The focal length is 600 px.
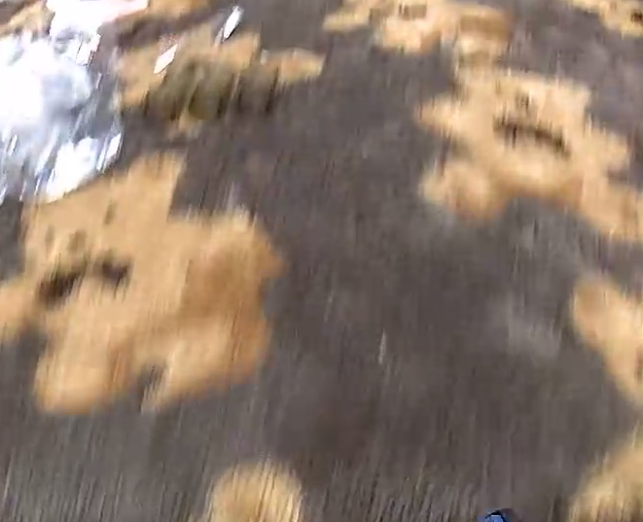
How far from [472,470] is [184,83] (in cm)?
24.4

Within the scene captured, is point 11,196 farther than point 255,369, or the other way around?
point 11,196

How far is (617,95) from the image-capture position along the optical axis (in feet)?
0.880

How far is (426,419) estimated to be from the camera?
0.509ft

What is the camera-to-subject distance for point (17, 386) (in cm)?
17.5

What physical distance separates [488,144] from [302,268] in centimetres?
10.1

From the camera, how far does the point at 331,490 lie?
145 mm

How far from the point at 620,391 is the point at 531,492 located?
0.136 ft

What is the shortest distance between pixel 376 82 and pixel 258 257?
0.128 metres

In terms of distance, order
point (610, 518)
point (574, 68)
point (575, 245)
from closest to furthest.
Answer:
point (610, 518) < point (575, 245) < point (574, 68)

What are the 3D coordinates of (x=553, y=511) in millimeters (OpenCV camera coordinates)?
(64, 63, 140)

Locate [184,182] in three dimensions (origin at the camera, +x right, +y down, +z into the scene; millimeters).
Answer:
(-55, -33, 241)

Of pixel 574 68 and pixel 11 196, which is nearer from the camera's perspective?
pixel 11 196

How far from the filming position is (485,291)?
0.185m

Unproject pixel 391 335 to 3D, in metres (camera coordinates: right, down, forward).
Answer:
(0.021, 0.022, 0.175)

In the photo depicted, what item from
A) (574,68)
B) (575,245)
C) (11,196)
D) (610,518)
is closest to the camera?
(610,518)

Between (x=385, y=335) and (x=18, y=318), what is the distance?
12.9 cm

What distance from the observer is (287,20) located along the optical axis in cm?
35.5

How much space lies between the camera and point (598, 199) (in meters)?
0.213

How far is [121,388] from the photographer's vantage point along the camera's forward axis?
171 millimetres

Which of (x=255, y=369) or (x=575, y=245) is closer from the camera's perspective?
(x=255, y=369)

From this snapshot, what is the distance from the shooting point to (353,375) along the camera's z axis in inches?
6.56

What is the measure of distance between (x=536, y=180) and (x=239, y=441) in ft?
0.490
